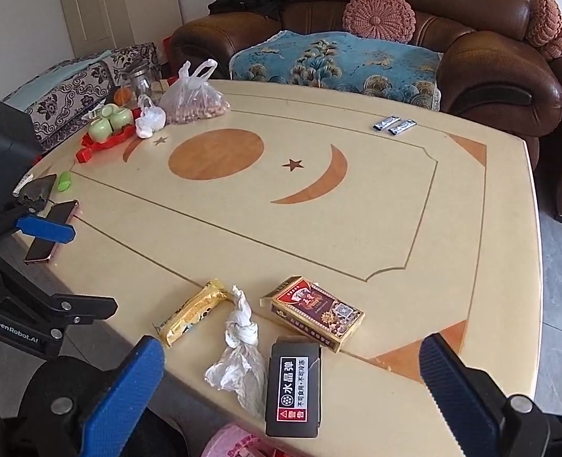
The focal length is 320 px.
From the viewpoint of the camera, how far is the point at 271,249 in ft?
1.472

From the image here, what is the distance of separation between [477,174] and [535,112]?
0.644 meters

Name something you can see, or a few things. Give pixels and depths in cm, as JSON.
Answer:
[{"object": "phone", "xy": [63, 214], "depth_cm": 54.8}, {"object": "brown leather sofa", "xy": [477, 50], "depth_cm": 83.9}]

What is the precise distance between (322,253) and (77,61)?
2727mm

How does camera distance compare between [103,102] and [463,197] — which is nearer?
[463,197]

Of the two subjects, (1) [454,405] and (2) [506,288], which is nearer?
(1) [454,405]

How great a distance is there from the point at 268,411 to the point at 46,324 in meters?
0.212

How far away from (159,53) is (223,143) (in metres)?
1.895

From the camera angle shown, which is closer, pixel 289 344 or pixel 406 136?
pixel 289 344

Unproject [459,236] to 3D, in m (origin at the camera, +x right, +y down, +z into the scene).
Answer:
(0.267, 0.009, 0.427)

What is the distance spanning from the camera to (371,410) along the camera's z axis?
0.924 feet

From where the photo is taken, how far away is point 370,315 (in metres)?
0.360

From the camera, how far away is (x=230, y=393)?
310 mm

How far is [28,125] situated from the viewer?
126 mm

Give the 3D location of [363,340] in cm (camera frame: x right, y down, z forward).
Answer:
(9.3, 12.6, 33.9)

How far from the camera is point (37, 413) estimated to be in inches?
2.21

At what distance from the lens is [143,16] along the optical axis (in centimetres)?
206.0

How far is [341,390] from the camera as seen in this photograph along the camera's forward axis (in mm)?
301
